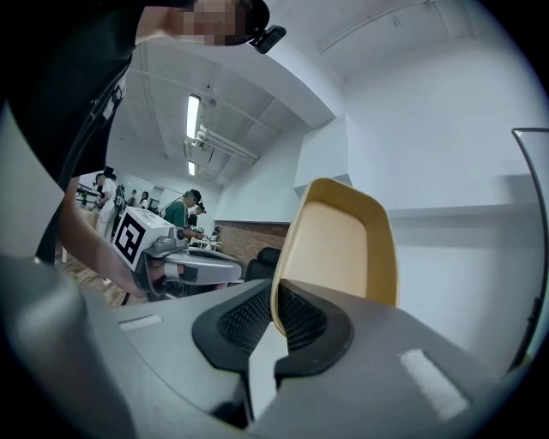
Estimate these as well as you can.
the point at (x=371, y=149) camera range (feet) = 2.1
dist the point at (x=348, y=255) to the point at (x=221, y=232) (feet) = 13.3
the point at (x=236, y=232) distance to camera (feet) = 8.8
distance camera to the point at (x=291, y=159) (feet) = 4.7
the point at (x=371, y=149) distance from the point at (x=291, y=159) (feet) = 3.1
